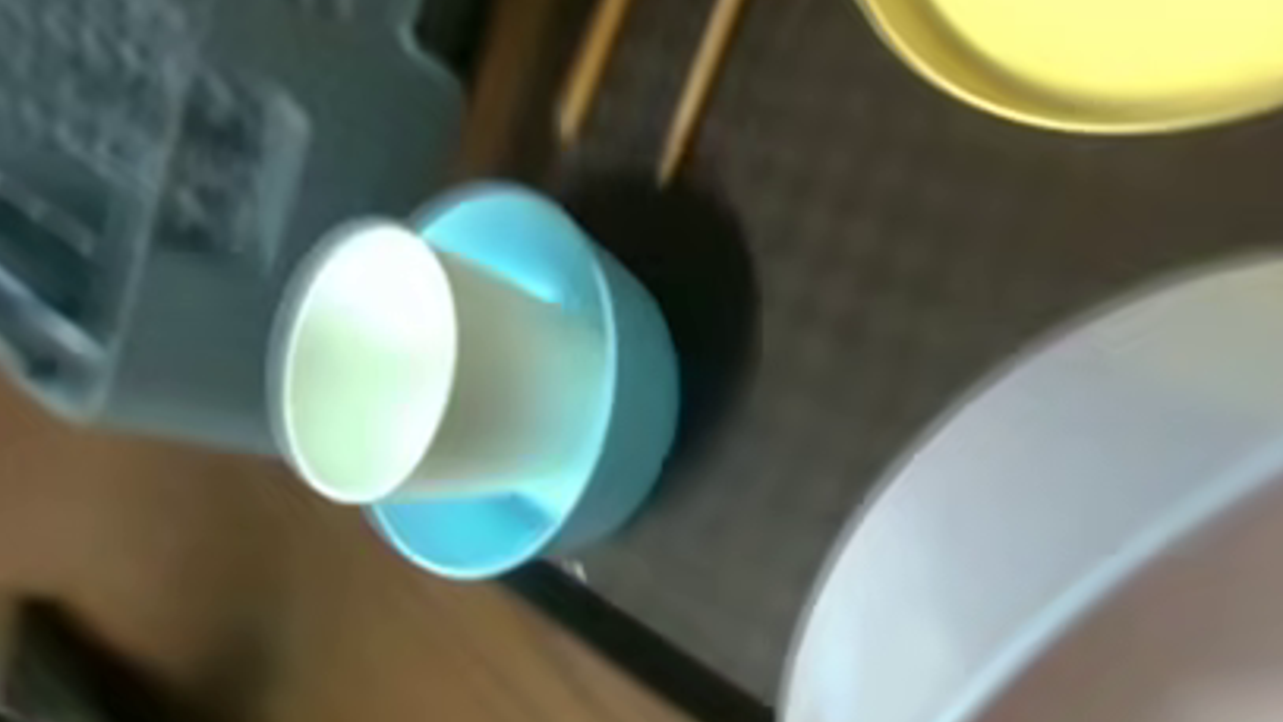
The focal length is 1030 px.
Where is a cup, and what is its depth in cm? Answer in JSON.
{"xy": [436, 373], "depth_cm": 26.2}
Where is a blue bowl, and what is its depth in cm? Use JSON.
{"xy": [493, 222], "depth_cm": 31.5}
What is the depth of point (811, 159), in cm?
30.5
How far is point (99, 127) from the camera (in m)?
0.519
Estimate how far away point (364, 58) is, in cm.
36.8
